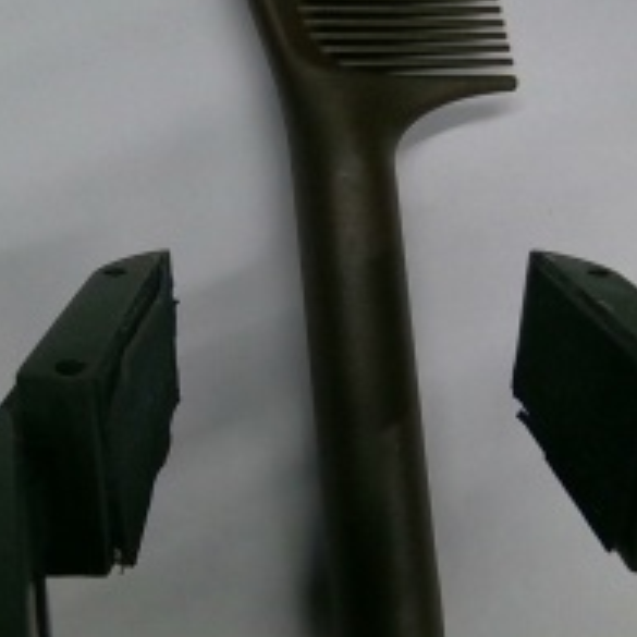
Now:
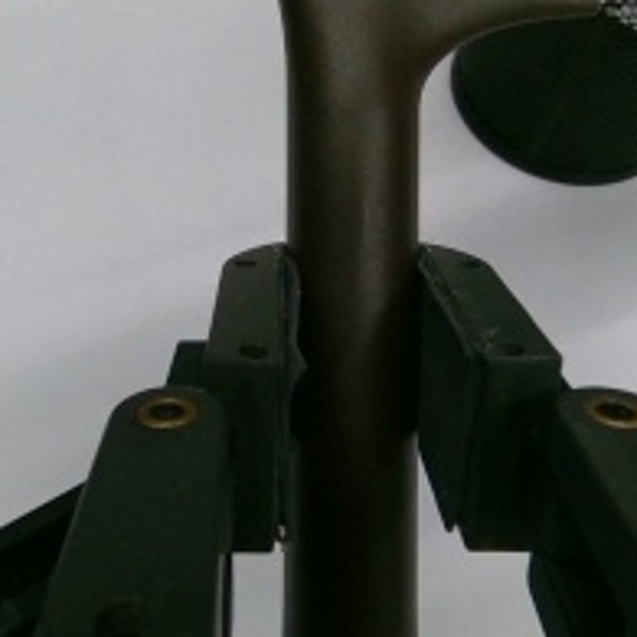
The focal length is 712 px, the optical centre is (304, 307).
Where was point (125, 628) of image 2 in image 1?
on the gripper
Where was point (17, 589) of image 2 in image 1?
on the gripper
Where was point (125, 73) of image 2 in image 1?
out of view
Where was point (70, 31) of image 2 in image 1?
out of view
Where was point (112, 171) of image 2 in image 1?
out of view
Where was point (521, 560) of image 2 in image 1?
out of view
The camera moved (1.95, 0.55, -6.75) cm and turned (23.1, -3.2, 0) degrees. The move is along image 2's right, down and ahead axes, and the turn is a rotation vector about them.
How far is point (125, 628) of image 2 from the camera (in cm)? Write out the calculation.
Same point in image 1: it moves with the camera, so can't triangulate
Depth ≈ 4.9 cm
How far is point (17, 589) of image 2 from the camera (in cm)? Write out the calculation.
Same point in image 1: it moves with the camera, so can't triangulate
Depth ≈ 6.4 cm
